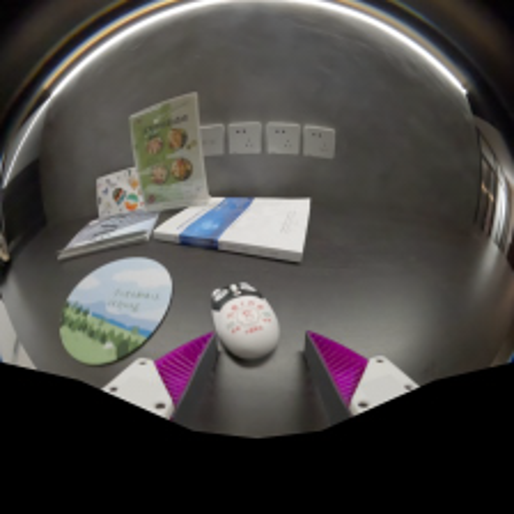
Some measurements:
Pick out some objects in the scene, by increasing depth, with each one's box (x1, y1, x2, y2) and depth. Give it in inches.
white computer mouse: [211, 282, 280, 360], 7.0 in
round landscape mouse pad: [60, 257, 172, 365], 8.4 in
white and blue book: [154, 197, 310, 262], 15.1 in
gray book: [57, 211, 158, 259], 16.6 in
green menu sign: [131, 92, 209, 211], 17.3 in
white wall socket: [303, 126, 335, 158], 18.5 in
white wall socket: [200, 124, 225, 156], 18.7 in
white wall socket: [266, 122, 301, 154], 18.7 in
white wall socket: [229, 122, 262, 154], 18.9 in
white patterned card: [96, 168, 145, 218], 20.5 in

